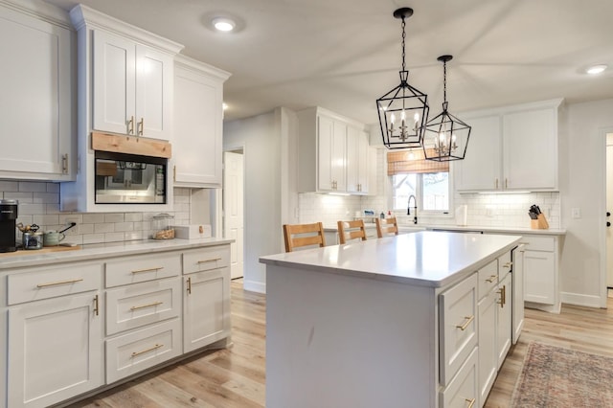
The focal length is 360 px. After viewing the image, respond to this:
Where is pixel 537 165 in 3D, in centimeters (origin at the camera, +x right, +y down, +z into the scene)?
(278, -47, 438)

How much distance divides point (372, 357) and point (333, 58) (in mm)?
2519

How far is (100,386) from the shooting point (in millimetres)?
2252

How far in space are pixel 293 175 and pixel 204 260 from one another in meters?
2.19

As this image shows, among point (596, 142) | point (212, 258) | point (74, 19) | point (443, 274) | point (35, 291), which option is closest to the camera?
point (443, 274)

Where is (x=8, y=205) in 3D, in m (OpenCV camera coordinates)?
(-1.74, 0.01, 2.12)

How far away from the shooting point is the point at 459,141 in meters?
4.92

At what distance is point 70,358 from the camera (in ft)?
6.95

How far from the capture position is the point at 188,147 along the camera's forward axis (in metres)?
3.10

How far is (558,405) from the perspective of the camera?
2.21m

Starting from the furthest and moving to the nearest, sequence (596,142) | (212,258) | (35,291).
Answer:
(596,142), (212,258), (35,291)

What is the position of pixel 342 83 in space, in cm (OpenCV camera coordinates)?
(38, -126, 380)

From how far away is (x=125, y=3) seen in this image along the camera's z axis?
7.48 feet

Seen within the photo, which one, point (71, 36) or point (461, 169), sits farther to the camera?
point (461, 169)

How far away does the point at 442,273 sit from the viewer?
143 centimetres

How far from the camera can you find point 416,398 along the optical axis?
1347mm

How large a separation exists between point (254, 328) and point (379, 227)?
1556 mm

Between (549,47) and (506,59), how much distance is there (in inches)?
12.7

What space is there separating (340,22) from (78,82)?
183cm

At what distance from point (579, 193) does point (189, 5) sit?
4698mm

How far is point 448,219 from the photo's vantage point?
5.33 metres

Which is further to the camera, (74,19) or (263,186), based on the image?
(263,186)

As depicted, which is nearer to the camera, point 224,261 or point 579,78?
point 224,261
